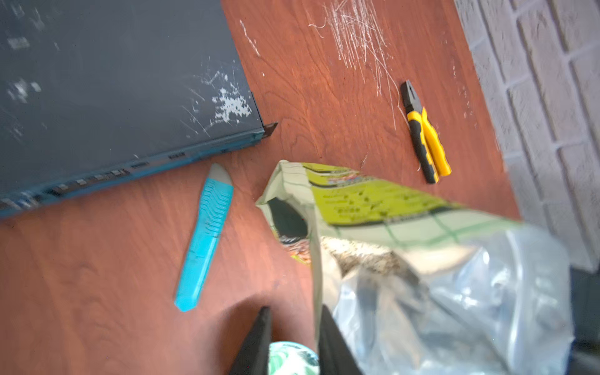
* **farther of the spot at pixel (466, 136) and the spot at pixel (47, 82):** The spot at pixel (466, 136)
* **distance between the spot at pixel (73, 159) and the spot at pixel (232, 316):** 22 centimetres
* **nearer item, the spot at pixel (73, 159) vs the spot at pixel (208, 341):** The spot at pixel (73, 159)
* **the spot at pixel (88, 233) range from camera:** 22 centimetres
